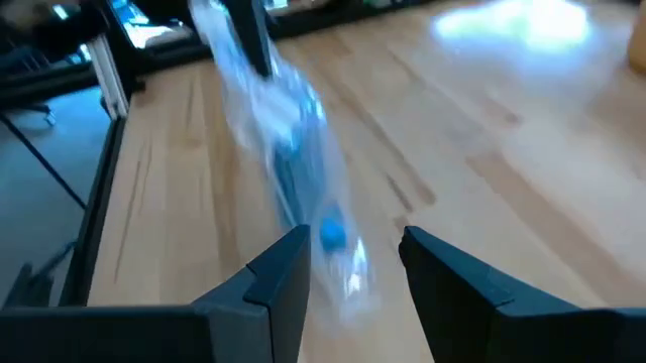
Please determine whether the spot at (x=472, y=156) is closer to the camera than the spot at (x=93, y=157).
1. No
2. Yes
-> 2
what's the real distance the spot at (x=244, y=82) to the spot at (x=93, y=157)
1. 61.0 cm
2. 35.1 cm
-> 2
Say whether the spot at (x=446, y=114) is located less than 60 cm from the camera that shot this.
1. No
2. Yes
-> 2
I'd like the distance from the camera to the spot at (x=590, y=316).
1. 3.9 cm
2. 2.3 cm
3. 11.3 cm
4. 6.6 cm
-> 1
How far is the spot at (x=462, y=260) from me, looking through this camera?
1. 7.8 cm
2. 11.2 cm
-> 1
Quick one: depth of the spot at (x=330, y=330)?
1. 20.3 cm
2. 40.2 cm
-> 1
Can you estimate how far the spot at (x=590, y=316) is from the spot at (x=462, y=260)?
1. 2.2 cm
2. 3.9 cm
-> 2
